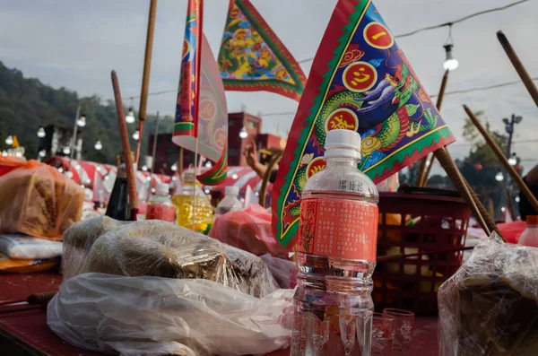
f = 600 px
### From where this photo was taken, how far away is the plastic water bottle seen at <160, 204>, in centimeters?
roughly 147.4 centimeters

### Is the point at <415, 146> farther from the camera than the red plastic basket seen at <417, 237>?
no

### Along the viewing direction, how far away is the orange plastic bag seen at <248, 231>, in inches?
roughly 54.0 inches

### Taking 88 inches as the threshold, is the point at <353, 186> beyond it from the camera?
no

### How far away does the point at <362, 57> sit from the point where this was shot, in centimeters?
roughly 104.5 centimeters

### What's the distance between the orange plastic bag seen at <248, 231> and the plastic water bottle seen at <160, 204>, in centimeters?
roughly 24.9 centimeters

